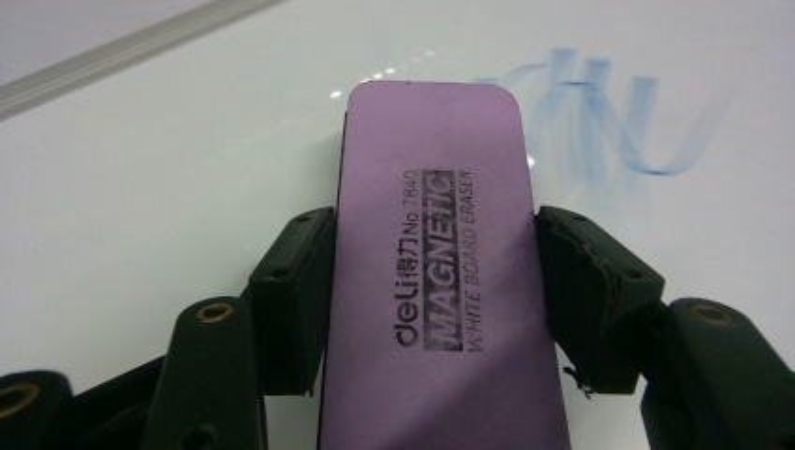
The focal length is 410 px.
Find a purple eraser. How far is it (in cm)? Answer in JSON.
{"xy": [443, 381], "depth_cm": 7.7}
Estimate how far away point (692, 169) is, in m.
0.143
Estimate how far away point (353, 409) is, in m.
0.074
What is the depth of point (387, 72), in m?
0.164
